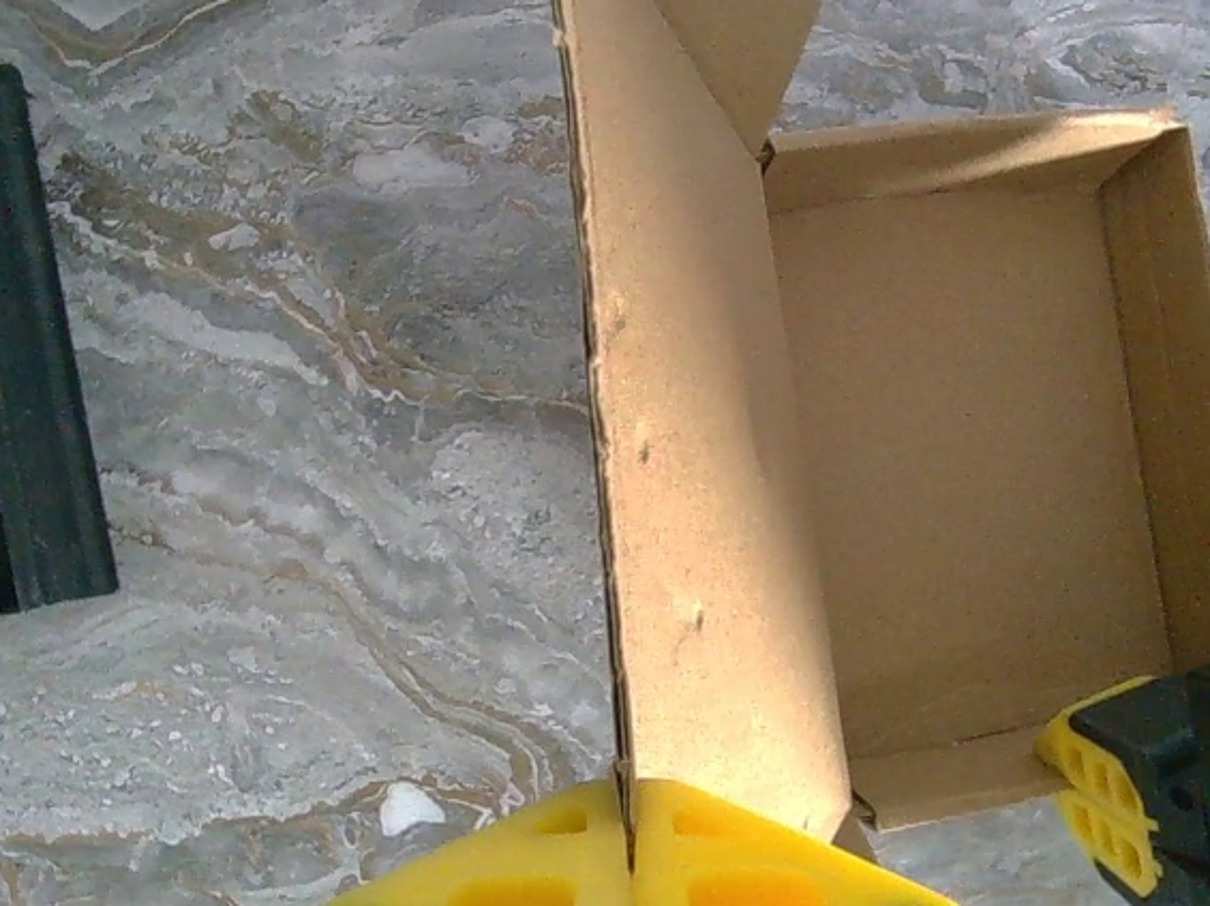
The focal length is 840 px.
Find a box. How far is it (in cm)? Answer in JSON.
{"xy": [926, 500], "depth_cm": 28.4}
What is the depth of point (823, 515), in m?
0.280
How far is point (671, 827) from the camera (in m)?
0.078
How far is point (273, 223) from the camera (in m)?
0.285
